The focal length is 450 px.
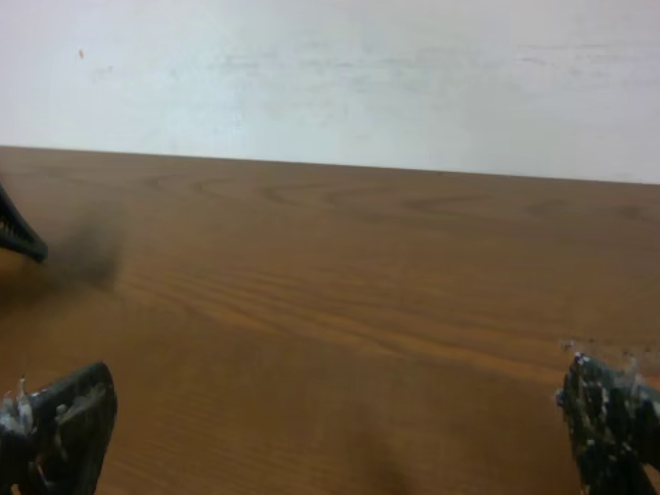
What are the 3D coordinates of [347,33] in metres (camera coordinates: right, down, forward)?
(0.022, -0.266, 0.552)

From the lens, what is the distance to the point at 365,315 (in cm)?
36.6

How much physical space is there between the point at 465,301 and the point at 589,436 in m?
0.289

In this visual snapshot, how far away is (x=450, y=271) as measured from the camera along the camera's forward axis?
0.405 meters

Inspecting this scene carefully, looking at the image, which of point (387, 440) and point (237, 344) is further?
point (237, 344)

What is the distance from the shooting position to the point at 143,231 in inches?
20.44

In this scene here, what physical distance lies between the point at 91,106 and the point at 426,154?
0.573m

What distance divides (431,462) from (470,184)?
0.375 metres

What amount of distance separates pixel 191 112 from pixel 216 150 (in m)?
0.068

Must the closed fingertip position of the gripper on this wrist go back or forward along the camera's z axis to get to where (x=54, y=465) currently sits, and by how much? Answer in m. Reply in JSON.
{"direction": "back", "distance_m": 0.017}

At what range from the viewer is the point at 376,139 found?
60.9 centimetres

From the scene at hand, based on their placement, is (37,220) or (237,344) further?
(37,220)

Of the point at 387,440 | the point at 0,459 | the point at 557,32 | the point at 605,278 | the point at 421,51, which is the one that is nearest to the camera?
the point at 0,459

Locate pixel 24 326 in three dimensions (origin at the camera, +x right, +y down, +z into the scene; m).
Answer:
(-0.269, 0.070, 0.389)

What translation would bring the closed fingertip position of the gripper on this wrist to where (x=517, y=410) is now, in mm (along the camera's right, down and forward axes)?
(118, 68, 183)

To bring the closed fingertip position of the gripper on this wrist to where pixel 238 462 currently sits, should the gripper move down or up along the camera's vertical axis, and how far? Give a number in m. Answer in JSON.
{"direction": "down", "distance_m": 0.094}

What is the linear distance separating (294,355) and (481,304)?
15.6 centimetres

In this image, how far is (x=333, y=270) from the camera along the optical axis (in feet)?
1.386

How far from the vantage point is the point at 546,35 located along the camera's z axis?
19.00 inches

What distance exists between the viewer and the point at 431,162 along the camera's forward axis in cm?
59.9

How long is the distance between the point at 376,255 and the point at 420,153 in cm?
22.0

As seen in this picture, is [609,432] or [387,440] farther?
[387,440]

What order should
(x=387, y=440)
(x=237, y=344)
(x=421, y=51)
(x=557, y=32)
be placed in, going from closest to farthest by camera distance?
(x=387, y=440)
(x=237, y=344)
(x=557, y=32)
(x=421, y=51)

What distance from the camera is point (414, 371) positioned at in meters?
0.311

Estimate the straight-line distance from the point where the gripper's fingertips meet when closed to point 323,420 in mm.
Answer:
204

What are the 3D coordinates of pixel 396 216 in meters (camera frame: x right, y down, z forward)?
(0.075, -0.035, 0.501)

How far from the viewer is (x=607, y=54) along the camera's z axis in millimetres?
472
